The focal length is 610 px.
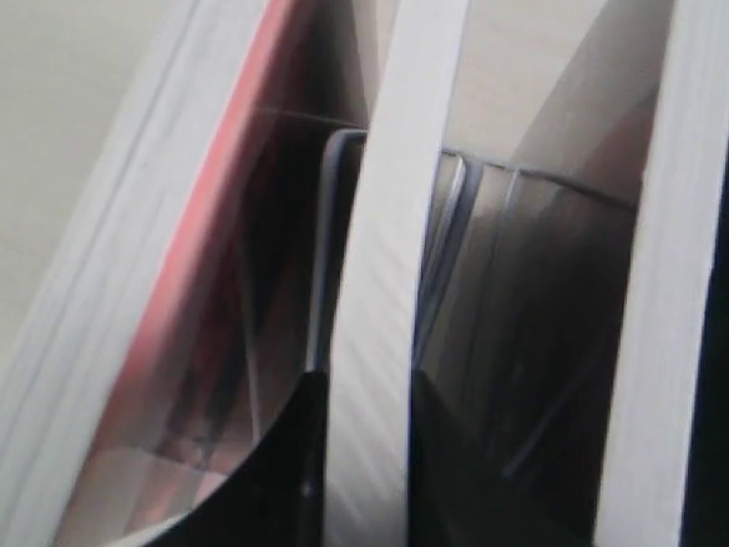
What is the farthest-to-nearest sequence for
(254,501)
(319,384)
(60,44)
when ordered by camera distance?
(60,44) → (319,384) → (254,501)

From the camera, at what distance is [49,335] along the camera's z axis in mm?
84

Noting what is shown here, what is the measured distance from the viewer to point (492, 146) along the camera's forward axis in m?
0.322

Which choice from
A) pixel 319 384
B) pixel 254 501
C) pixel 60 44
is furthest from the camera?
pixel 60 44

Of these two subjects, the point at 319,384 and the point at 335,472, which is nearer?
the point at 335,472

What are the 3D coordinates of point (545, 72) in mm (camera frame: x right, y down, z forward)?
(98, -109, 331)

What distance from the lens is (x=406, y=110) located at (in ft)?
0.315

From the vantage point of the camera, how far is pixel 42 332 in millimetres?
84

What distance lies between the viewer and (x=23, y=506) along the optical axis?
0.079 metres

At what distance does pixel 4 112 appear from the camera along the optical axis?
0.325 metres

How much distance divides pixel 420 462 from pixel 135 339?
43mm

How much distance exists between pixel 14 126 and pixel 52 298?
28.8cm

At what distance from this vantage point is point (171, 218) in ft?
0.292

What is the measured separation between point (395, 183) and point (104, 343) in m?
0.047

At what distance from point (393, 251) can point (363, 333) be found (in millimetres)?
13

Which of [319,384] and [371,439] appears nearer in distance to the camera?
[371,439]

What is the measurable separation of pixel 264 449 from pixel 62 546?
28 millimetres

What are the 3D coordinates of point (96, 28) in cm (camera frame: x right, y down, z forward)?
(-14.8, -13.6, 33.9)

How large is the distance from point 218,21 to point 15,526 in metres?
0.077

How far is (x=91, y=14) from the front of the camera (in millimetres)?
341

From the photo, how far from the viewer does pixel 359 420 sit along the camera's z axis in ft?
0.280

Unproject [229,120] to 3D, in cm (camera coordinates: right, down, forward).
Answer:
(-2.1, -2.4, 9.5)

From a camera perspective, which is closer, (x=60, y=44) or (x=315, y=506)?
(x=315, y=506)
